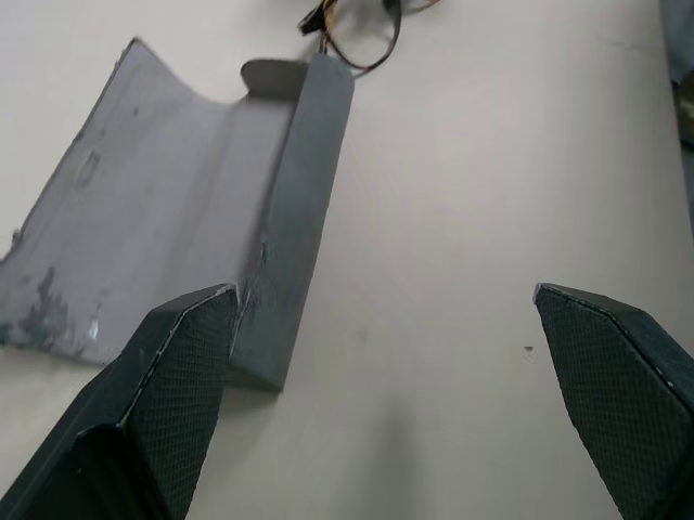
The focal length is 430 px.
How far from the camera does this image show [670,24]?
216 millimetres

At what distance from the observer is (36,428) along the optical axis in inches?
6.32

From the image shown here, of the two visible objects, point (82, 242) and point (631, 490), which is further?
point (82, 242)

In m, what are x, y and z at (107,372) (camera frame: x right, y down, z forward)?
(-0.036, 0.017, 0.063)

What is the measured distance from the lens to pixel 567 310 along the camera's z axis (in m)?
0.09

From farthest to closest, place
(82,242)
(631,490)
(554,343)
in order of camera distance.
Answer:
(82,242), (554,343), (631,490)

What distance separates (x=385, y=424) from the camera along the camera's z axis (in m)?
0.14

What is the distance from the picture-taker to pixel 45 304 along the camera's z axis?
161 mm

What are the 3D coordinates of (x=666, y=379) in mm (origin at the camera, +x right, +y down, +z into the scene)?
(46, 17, 60)

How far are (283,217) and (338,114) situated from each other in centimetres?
7.1

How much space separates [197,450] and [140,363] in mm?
22

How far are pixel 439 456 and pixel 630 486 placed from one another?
70mm

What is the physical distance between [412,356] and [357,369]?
0.066ft

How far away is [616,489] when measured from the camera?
7.1 cm

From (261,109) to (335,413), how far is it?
161 millimetres

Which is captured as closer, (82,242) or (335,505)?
(335,505)

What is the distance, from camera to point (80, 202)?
173 mm

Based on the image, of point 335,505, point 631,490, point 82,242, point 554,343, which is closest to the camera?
point 631,490

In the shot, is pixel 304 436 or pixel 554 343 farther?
pixel 304 436

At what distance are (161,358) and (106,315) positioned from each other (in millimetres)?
138

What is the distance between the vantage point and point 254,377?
5.40 inches

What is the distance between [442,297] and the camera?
0.526ft

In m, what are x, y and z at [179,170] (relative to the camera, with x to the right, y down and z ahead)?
(-0.085, -0.046, 0.214)
